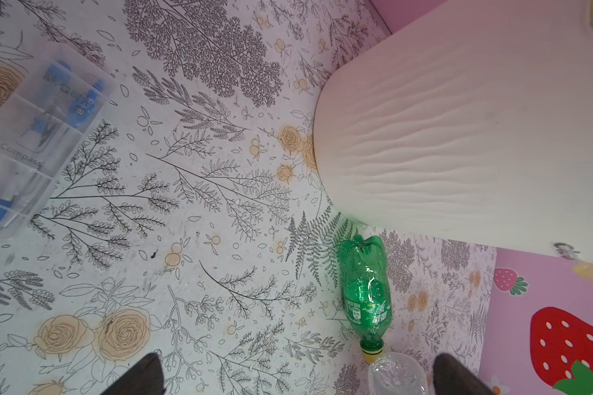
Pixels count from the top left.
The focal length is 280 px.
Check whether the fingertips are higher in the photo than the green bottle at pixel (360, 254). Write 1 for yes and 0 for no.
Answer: 0
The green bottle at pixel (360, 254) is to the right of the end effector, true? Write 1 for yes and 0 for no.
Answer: 1
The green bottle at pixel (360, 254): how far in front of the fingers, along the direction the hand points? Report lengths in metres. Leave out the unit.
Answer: 0.227
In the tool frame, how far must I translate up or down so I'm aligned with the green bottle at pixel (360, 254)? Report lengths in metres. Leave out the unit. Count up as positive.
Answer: -0.116
